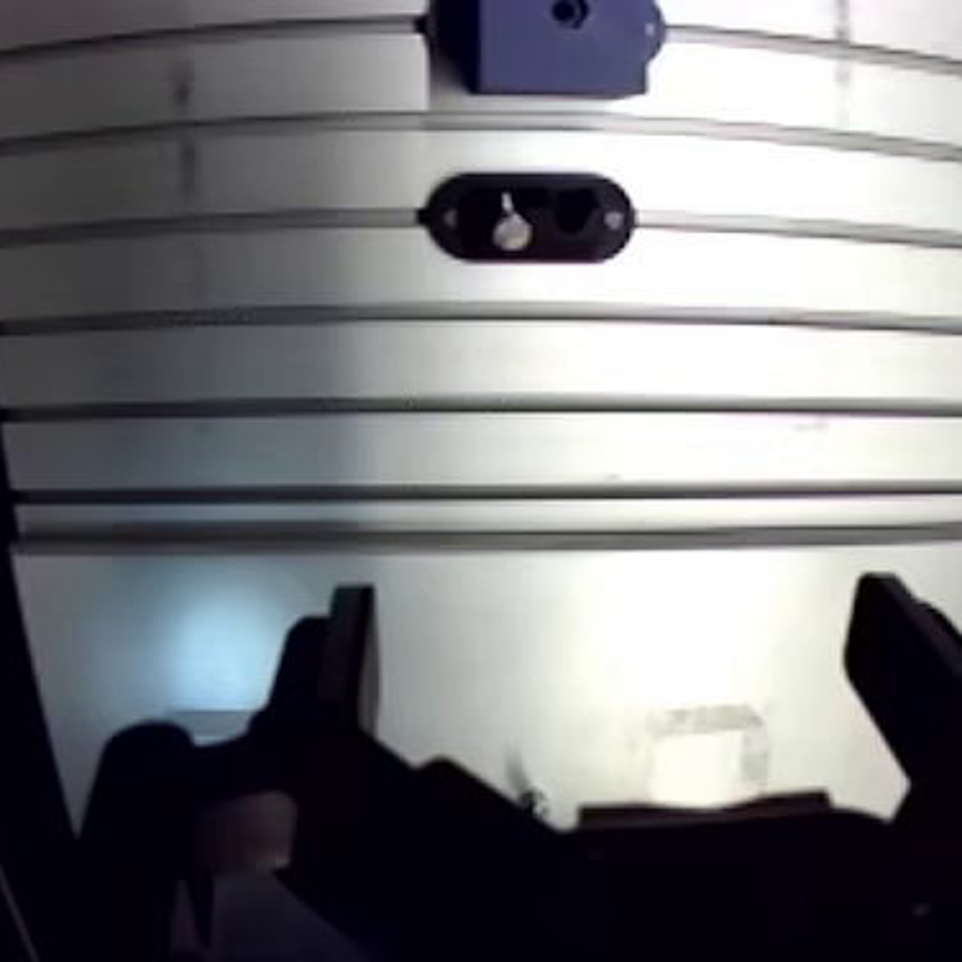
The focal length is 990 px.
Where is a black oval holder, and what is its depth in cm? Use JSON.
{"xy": [530, 216], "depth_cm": 47.3}
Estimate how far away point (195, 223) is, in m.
0.488
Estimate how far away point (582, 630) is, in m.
0.558
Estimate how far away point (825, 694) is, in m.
0.587
